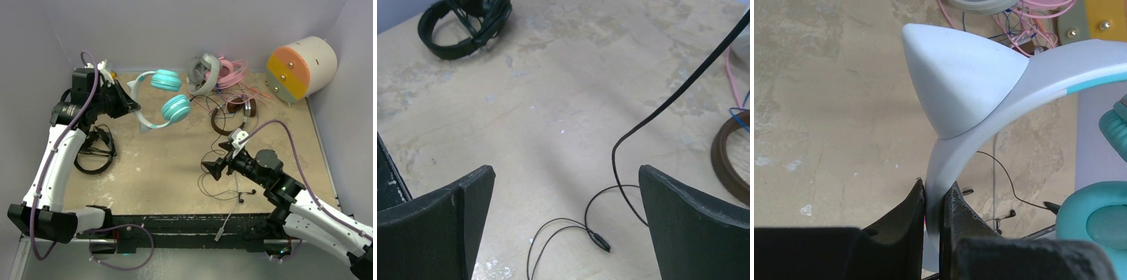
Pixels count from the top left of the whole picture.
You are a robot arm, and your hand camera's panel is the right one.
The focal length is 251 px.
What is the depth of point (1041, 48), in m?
0.563
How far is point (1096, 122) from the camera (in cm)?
79.4
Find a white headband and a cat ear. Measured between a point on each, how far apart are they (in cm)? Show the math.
White headband: pixel (943, 175), depth ≈ 10.8 cm
Cat ear: pixel (959, 81), depth ≈ 9.3 cm
Offset in the image plane ≈ 3.7 cm
Depth offset = 10.8 - 9.3 = 1.5 cm
Total distance = √(offset in the image plane² + depth offset²) = √(3.7² + 1.5²) = 4.0 cm
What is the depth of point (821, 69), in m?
0.365
